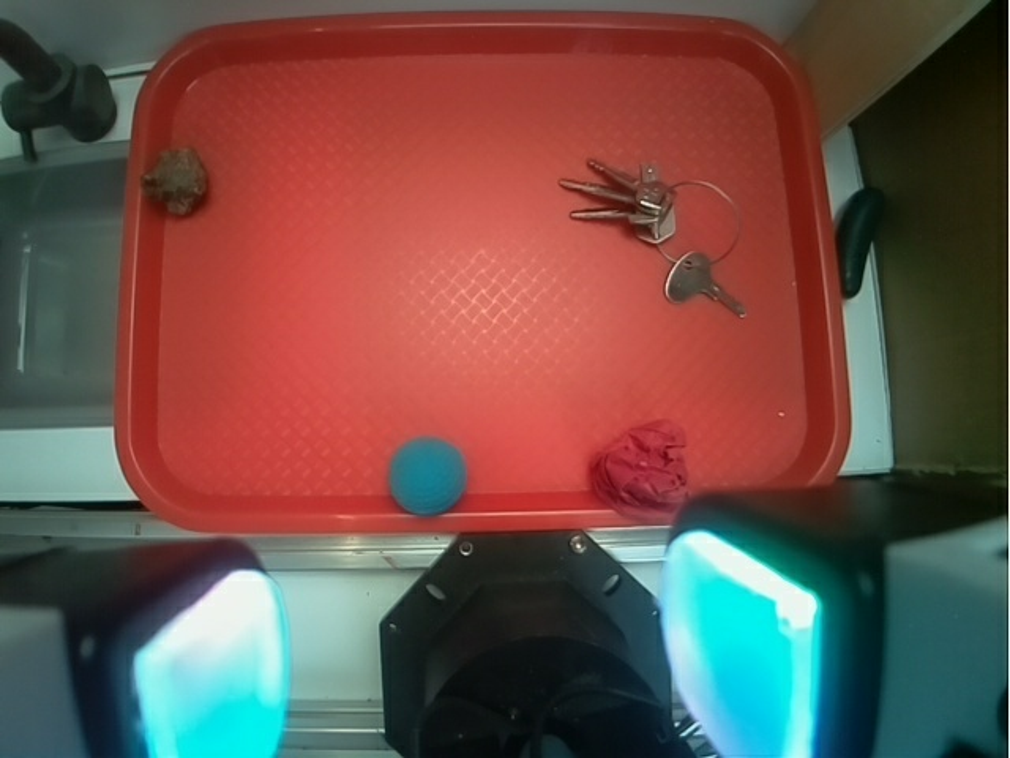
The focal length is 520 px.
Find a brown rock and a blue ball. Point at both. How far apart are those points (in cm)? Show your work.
Brown rock: at (175, 182), depth ≈ 29.7 cm
Blue ball: at (428, 477), depth ≈ 27.0 cm
Offset in the image plane ≈ 22.7 cm
Depth offset = 29.7 - 27.0 = 2.7 cm
Distance = sqrt(offset in the image plane^2 + depth offset^2) = sqrt(22.7^2 + 2.7^2) = 22.9 cm
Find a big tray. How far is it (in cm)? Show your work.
Position in the image: (472, 267)
Edges: (121, 280), (836, 262)
Apparent size = sqrt((836 - 121)^2 + (280 - 262)^2) = 715 px
Actual size ≈ 41.9 cm
Depth = focal length * actual size / apparent size = 520 * 41.9 / 715 = 30.5 cm
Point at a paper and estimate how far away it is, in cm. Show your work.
Position in the image: (641, 468)
Edges: (635, 427), (641, 513)
Apparent size = sqrt((641 - 635)^2 + (513 - 427)^2) = 86 px
Actual size ≈ 4.7 cm
Depth = focal length * actual size / apparent size = 520 * 4.7 / 86 = 28.4 cm
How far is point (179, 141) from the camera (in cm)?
31.4
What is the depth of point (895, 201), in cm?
29.4
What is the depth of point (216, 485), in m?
0.296
